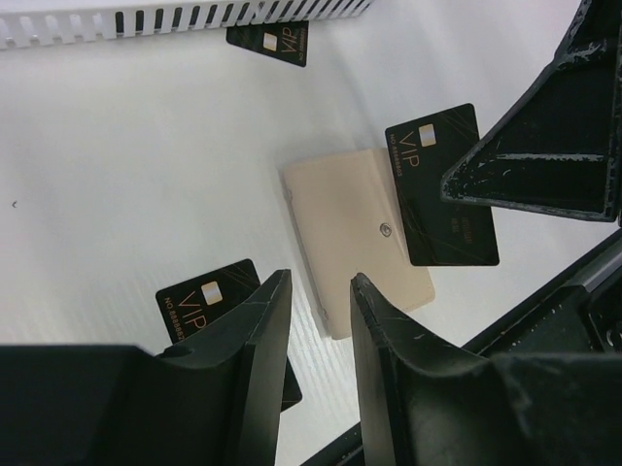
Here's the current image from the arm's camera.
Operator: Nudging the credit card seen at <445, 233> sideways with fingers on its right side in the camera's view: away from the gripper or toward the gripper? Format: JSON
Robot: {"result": "toward the gripper"}
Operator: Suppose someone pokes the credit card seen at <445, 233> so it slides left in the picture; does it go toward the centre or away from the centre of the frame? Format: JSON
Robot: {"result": "toward the centre"}
